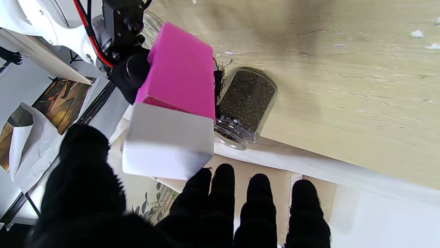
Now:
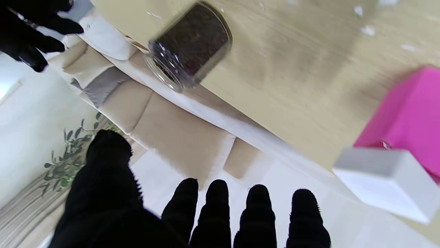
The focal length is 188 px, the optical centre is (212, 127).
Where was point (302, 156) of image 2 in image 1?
[391, 180]
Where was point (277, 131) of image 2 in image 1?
[349, 158]
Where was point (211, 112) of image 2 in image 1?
[266, 155]
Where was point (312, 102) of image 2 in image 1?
[387, 121]
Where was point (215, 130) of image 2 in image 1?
[277, 174]
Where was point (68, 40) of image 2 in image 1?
[125, 125]
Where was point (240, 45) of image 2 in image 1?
[286, 90]
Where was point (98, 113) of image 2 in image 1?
[158, 184]
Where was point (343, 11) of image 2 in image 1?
[399, 37]
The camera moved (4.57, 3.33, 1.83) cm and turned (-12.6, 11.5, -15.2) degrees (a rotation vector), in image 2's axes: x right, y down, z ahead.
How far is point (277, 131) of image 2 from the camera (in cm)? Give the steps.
Same point in image 1: (349, 158)
Lens distortion: small
Without the rotation = (349, 158) rotated by (12.6, -11.5, 15.2) degrees = (290, 141)
Shift in x = 290 − 277 = 13 px
Pixels from centre = 290 − 212 = 78 px
Depth = (focal length × move right − pixels from centre × move ahead) ÷ shift = (188 × 4.57 − 78 × 1.83) ÷ 13 = (859.16 − 142.74) ÷ 13 = 716.42 ÷ 13 = 55.1 cm
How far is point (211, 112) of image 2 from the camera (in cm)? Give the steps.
Same point in image 1: (266, 155)
Lens distortion: small
Without the rotation = (266, 155) rotated by (12.6, -11.5, 15.2) degrees = (223, 121)
Shift in x = 223 − 211 = 12 px
Pixels from centre = 223 − 212 = 11 px
Depth = (focal length × move right − pixels from centre × move ahead) ÷ shift = (188 × 4.57 − 11 × 1.83) ÷ 12 = (859.16 − 20.13) ÷ 12 = 839.03 ÷ 12 = 69.9 cm
